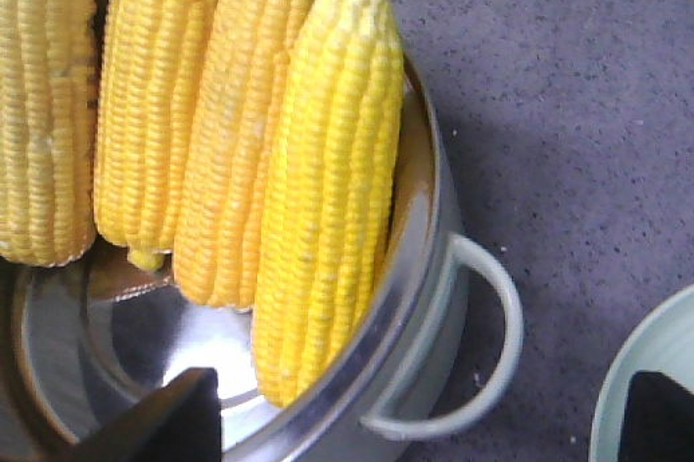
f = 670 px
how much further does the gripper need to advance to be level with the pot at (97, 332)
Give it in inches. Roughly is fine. That'd be 7 in.
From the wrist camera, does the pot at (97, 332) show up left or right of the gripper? Left for the pot at (97, 332).
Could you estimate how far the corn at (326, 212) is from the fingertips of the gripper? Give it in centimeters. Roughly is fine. approx 12 cm
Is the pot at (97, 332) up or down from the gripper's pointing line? It's down in the gripper's frame.
